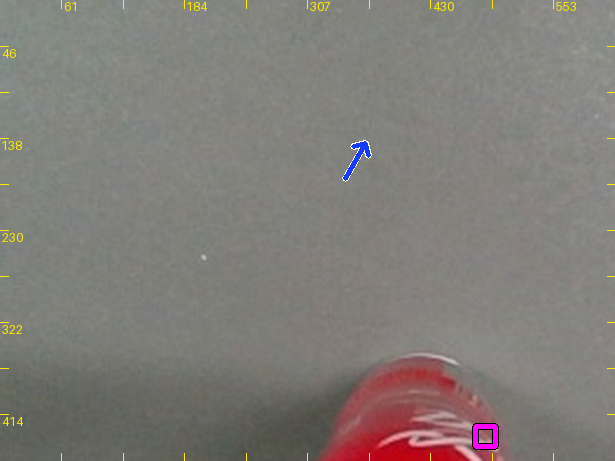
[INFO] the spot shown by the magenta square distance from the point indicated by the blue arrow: 11.5 centimetres
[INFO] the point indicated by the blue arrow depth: 29.4 centimetres
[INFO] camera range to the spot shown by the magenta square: 21.2 centimetres
